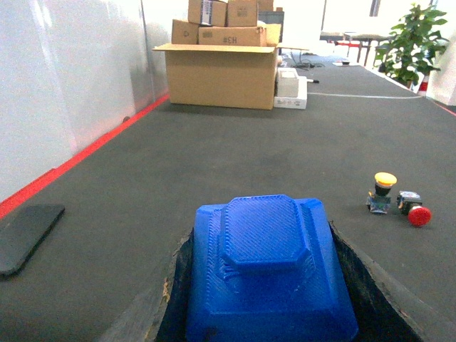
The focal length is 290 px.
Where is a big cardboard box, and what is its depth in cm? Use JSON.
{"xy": [243, 12], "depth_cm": 113.7}
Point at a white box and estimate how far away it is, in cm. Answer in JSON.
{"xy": [287, 75], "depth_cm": 127.5}
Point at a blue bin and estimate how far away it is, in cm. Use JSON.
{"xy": [268, 283], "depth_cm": 7.2}
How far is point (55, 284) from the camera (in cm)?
42.9
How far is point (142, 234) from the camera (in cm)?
53.0
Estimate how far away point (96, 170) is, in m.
0.747
